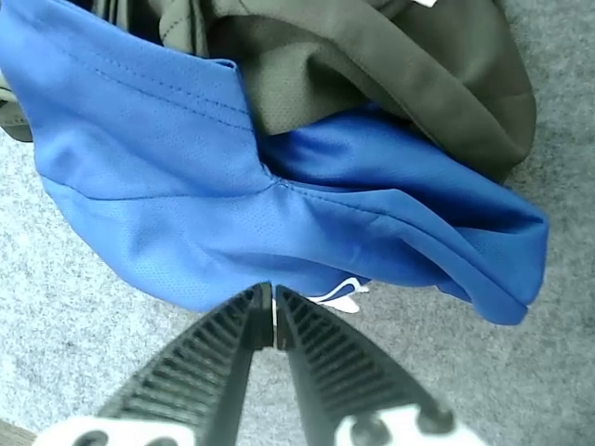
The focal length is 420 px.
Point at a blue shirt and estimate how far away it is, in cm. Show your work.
Position in the image: (186, 186)
Edge pixels: (30, 121), (535, 296)
Apparent size = sqrt((535 - 30)^2 + (296 - 121)^2) = 534 px
Real size: about 22.6 cm
Distance from the camera = focal length * real size / apparent size = 420 * 22.6 / 534 = 17.8 cm
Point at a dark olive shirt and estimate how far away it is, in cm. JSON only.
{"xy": [372, 56], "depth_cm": 14.3}
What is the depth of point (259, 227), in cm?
15.4
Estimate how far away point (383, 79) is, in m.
0.147
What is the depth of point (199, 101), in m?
0.136
